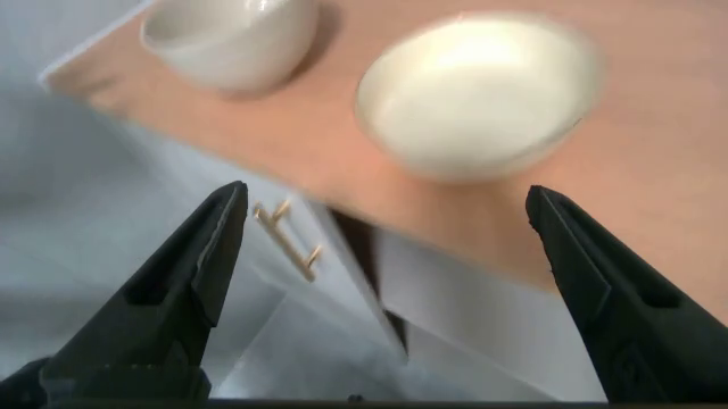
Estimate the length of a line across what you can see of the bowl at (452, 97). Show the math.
Actual size ≈ 13.9 cm
Endpoints: (356, 97), (596, 97)
Size in pixels = 596 - 356 = 240 px
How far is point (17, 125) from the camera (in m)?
0.464
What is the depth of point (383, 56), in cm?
25.4
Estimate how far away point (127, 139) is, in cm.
56.7
